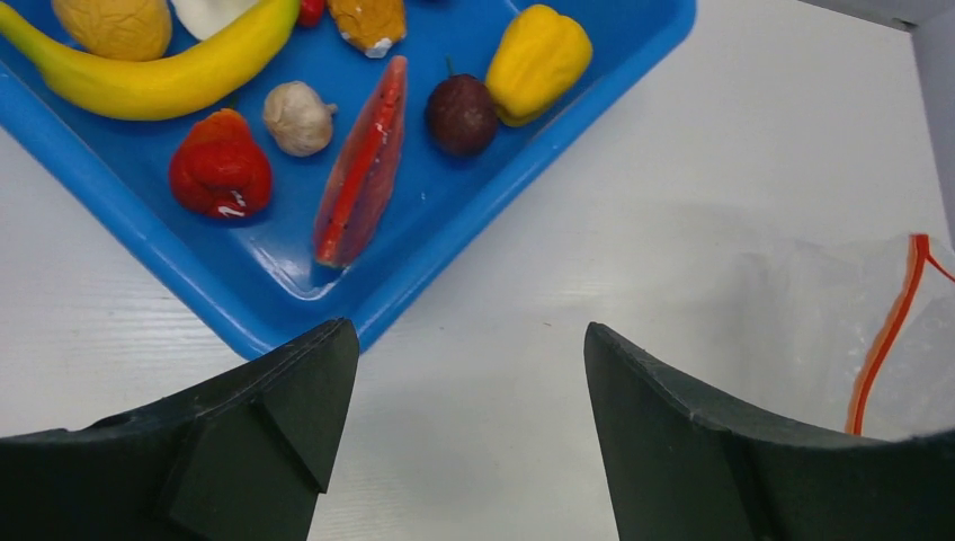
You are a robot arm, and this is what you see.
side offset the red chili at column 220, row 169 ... 15.1 cm to the left
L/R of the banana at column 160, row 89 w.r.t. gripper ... Left
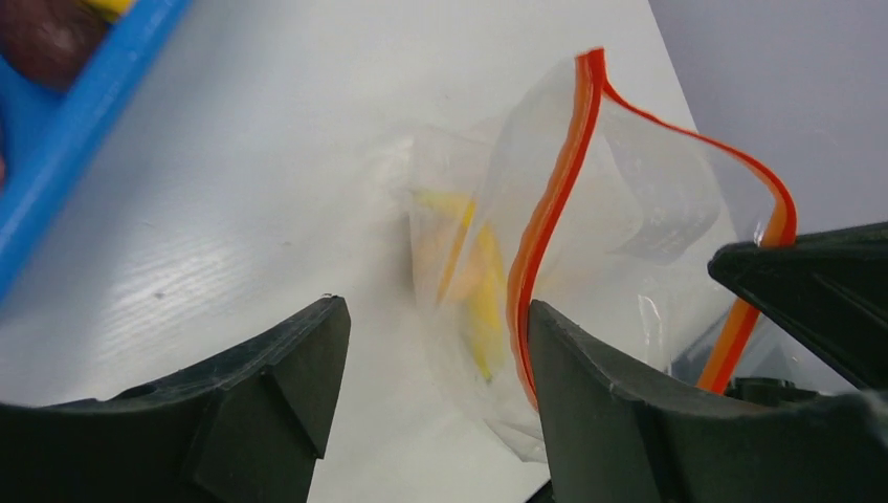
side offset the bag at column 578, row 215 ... 14.3 cm to the right
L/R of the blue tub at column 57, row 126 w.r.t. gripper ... Left
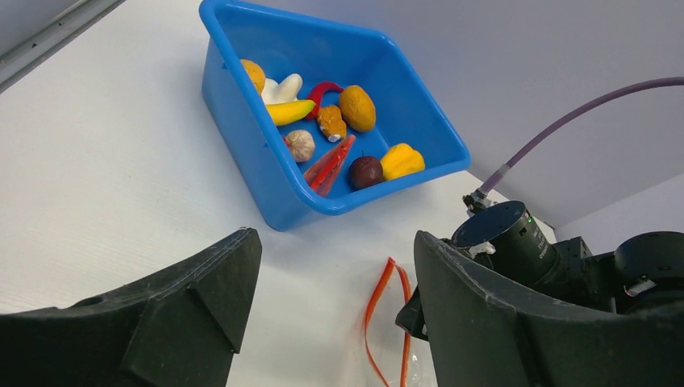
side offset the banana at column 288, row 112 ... 8.6 cm to the left
